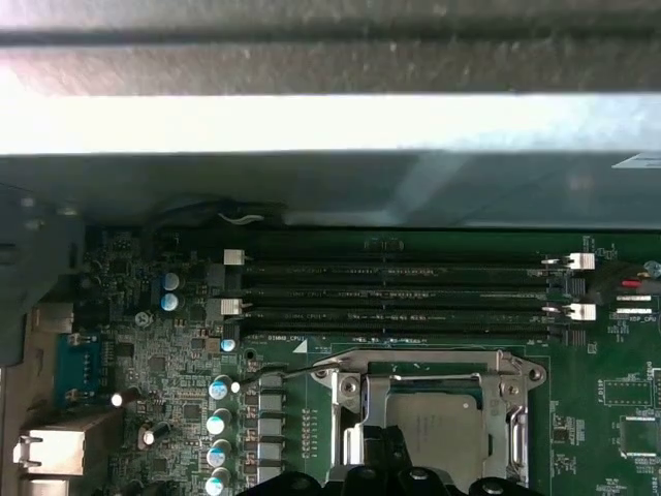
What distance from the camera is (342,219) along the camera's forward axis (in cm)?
17.5

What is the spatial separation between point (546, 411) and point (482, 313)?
5.1 cm

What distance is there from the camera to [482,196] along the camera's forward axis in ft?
0.38

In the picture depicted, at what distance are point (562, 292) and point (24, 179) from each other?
0.19 metres

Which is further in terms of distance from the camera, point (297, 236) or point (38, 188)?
point (297, 236)

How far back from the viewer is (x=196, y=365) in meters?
0.18

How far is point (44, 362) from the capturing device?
0.17 metres

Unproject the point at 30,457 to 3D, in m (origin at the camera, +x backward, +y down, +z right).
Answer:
(-0.155, 0.079, -0.116)

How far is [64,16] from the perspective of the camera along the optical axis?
3.6 centimetres

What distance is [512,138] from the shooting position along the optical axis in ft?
0.12

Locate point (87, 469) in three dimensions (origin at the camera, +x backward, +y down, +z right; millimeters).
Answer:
(-159, 85, -96)

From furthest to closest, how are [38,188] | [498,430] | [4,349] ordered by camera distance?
[498,430] > [4,349] > [38,188]

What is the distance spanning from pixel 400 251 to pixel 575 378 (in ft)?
0.31

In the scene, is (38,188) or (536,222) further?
(536,222)

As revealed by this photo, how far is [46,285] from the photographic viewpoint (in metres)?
0.14

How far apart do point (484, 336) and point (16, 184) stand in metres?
0.18

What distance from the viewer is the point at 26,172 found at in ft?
0.32

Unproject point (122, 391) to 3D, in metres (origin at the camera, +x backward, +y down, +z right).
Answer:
(-0.185, 0.063, -0.095)

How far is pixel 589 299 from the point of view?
0.16 m

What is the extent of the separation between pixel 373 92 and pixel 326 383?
16.1 cm

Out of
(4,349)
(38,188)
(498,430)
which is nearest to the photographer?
(38,188)

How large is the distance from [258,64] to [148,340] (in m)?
0.18

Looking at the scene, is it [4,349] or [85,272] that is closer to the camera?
[4,349]
